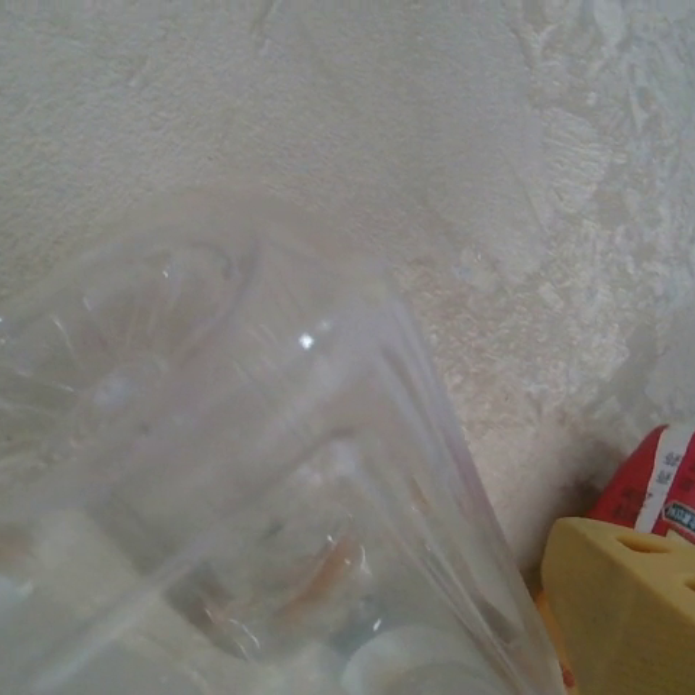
How big is the gap between the gripper tips and the red-labelled bottle near (681,485)? Report lengths in mm. Roughly is fine. 130mm.
